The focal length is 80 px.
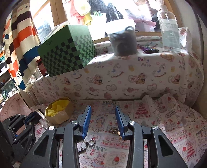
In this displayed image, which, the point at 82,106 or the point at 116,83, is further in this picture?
the point at 82,106

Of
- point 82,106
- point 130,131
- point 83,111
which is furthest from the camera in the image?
point 82,106

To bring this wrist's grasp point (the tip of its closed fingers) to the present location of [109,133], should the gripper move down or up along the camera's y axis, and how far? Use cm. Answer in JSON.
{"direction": "down", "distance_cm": 8.2}

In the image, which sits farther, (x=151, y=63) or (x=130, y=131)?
(x=151, y=63)

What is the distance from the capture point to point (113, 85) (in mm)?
251

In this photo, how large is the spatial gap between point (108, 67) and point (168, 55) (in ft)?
0.58

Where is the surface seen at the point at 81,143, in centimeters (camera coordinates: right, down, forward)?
(-6.0, 15.0, 16.8)

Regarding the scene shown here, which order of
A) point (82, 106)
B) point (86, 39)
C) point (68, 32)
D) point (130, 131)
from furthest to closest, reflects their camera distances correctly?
point (82, 106) → point (86, 39) → point (68, 32) → point (130, 131)

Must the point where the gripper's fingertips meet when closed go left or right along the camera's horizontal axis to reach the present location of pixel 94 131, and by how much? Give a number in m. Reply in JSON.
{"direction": "left", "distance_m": 0.027}

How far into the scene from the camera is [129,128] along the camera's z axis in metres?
0.07

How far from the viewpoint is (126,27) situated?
0.510ft

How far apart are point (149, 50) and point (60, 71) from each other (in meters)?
0.29

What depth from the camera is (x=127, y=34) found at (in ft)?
0.56

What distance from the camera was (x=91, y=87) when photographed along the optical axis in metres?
0.28

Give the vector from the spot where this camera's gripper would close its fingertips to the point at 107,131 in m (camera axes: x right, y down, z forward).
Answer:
(0.010, 0.080, 0.055)

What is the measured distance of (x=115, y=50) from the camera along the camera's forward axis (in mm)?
216

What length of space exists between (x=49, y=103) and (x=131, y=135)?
0.51 metres

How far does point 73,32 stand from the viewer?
0.16 meters

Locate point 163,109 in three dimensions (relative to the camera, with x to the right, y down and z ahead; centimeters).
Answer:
(18.1, 6.8, 18.4)

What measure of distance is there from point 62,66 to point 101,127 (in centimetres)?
21.8

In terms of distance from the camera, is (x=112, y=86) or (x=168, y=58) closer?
(x=168, y=58)

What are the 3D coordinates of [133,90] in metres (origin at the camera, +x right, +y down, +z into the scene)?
(0.097, 0.009, 0.243)

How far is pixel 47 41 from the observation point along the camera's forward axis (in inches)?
6.78

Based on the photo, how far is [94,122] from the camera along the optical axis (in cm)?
21.8

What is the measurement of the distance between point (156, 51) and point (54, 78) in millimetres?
396

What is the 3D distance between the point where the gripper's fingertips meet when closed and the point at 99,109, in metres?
0.14
